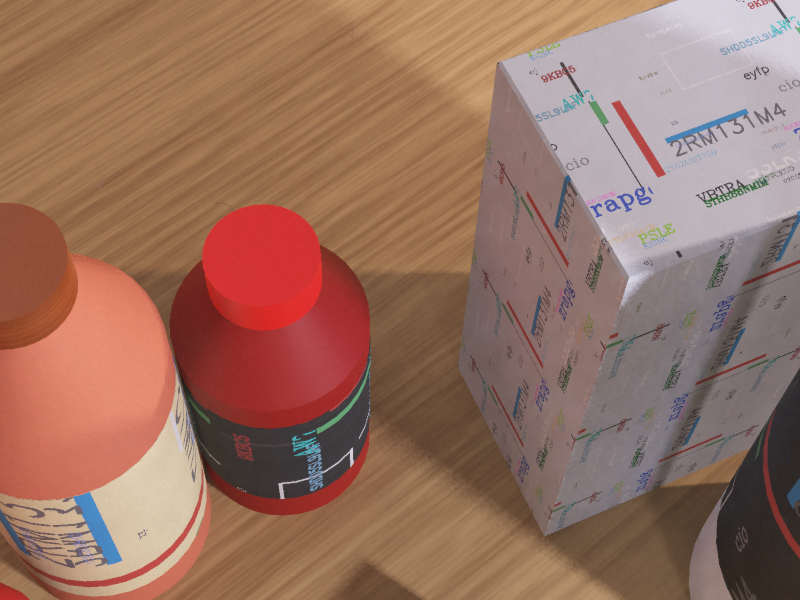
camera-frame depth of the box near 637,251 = 31 cm
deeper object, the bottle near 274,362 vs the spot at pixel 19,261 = the bottle near 274,362
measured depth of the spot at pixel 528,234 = 36 cm
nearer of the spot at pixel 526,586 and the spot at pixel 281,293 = the spot at pixel 281,293
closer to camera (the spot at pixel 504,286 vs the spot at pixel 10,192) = the spot at pixel 504,286
